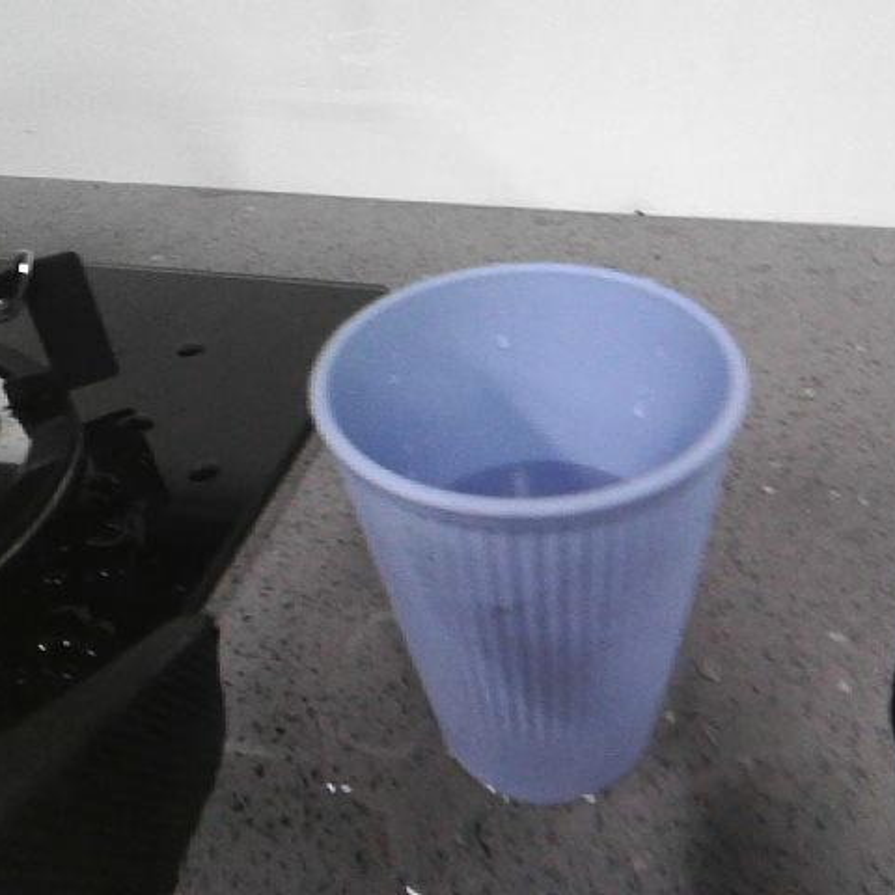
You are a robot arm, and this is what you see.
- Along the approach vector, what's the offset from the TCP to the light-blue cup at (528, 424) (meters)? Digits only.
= 0.115
